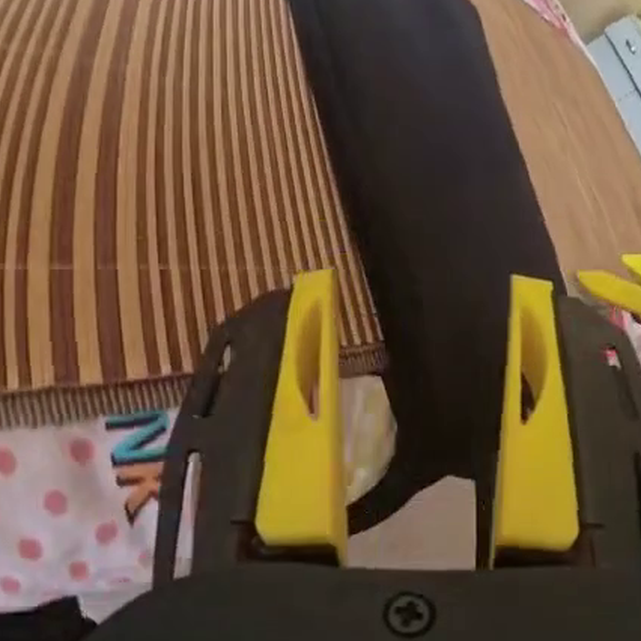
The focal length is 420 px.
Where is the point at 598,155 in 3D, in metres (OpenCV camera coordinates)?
(0.723, -0.442, 0.908)

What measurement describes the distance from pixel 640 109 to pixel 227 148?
3.231 meters

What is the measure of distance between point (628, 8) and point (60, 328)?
12.360ft

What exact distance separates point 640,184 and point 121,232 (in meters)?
1.564

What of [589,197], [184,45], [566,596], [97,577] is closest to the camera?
[566,596]

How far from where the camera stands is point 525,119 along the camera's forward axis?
2.212ft

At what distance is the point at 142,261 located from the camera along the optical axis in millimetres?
236

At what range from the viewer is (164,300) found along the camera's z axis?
23.8 cm

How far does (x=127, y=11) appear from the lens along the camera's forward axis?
0.867ft

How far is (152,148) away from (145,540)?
9.12 inches

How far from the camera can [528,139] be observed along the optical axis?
2.129 feet

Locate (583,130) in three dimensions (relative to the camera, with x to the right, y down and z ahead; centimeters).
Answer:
(68.2, -51.4, 91.1)

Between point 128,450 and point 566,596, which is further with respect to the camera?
point 128,450

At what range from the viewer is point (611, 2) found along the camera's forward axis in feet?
6.581

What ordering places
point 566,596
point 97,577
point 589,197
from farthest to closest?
1. point 589,197
2. point 97,577
3. point 566,596

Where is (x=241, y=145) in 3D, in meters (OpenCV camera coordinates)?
(-0.061, -0.123, 0.293)

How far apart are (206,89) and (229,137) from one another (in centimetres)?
4.6

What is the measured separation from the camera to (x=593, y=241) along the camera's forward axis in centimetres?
67.7

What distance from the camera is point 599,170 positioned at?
0.875 metres

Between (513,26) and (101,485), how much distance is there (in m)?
1.246

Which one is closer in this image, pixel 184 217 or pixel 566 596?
pixel 566 596

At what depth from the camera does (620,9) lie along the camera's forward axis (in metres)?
2.058

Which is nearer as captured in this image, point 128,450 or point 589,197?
point 128,450
